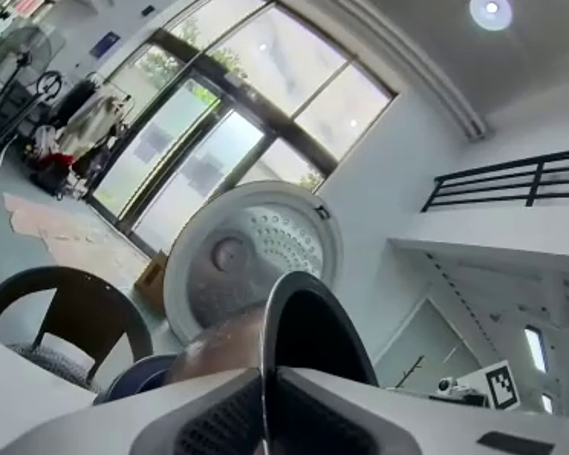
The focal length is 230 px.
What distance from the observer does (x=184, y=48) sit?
3.445 metres

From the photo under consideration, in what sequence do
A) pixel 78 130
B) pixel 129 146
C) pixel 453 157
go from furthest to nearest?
pixel 453 157, pixel 129 146, pixel 78 130

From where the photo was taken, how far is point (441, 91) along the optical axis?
11.963 ft

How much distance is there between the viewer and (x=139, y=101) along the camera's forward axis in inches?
131.03

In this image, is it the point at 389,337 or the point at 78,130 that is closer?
the point at 78,130

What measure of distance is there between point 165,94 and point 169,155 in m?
1.106

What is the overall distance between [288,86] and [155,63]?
238.5cm

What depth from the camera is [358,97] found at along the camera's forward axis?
4.084 meters

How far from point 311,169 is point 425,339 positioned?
3.936 meters

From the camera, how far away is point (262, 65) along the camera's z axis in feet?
12.331

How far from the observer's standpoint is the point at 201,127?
138.88 inches

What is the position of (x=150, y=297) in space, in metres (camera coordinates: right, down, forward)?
(-1.475, 0.754, 2.249)

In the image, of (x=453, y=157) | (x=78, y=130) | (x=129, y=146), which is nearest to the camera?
(x=78, y=130)

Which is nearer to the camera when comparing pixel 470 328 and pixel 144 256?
pixel 144 256

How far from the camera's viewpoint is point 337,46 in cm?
403.5

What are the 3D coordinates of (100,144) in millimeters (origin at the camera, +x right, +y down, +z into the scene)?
(-2644, -1285, 2786)

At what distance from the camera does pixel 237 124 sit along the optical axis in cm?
365.1

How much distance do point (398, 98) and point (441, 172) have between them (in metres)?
1.574

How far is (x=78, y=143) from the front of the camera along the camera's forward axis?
8.803 ft

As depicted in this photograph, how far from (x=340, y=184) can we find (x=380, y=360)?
10.580 feet

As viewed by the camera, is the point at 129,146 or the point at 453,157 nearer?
the point at 129,146

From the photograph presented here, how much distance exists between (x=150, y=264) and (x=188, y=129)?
2.316 meters

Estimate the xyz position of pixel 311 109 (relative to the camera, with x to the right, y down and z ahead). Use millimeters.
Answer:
(473, -2043, 3882)
